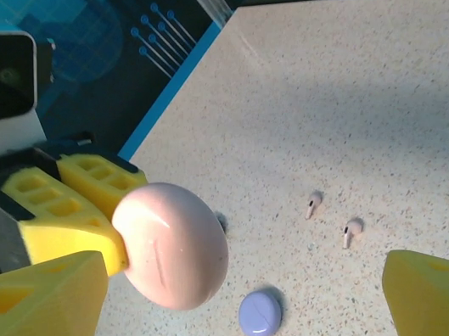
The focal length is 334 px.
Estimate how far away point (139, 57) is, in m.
0.75
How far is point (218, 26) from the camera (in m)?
0.84
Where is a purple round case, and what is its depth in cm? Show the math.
Location: (260, 313)
Opposite edges: (238, 314), (281, 314)
Size in the image = 281 - 238 = 43 px
Physical size ≈ 4.9 cm
Distance from the camera = focal length · physical size / size in the image = 334 · 4.9 / 43 = 38.1 cm
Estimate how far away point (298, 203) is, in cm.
42.5
